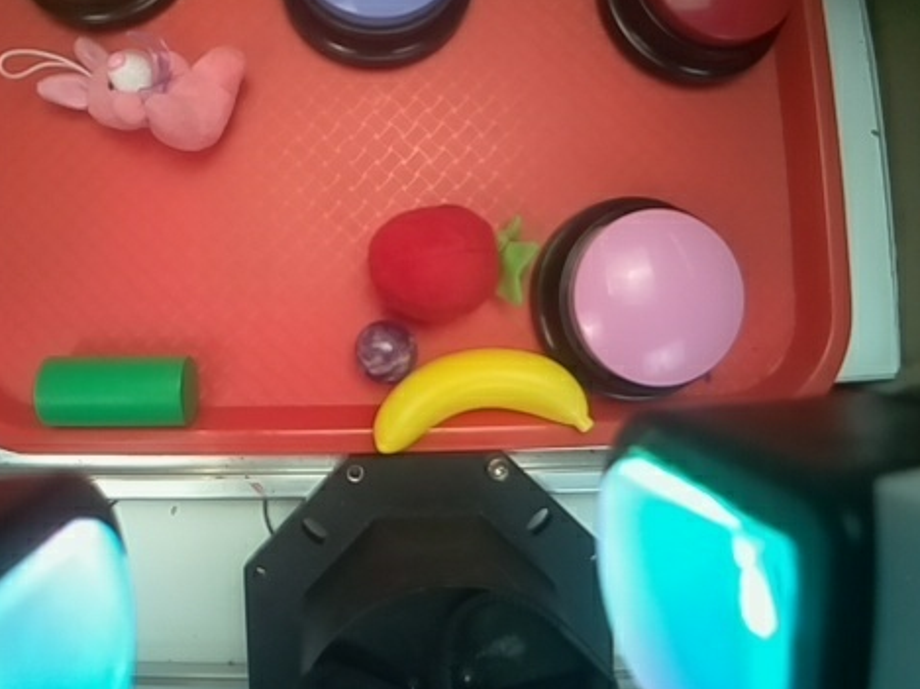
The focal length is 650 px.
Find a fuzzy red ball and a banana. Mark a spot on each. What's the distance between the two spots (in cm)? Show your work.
Fuzzy red ball: pixel (432, 262), depth ≈ 25.2 cm
Banana: pixel (481, 389), depth ≈ 26.4 cm
Offset in the image plane ≈ 5.6 cm
Depth offset = 26.4 − 25.2 = 1.2 cm
Total distance = √(offset in the image plane² + depth offset²) = √(5.6² + 1.2²) = 5.7 cm
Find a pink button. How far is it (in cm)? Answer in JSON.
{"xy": [654, 295], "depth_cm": 25.2}
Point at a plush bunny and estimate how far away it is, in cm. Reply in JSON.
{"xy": [150, 89], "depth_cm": 26.3}
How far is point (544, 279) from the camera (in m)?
0.273
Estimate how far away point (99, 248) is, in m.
0.284
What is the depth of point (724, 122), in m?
0.292
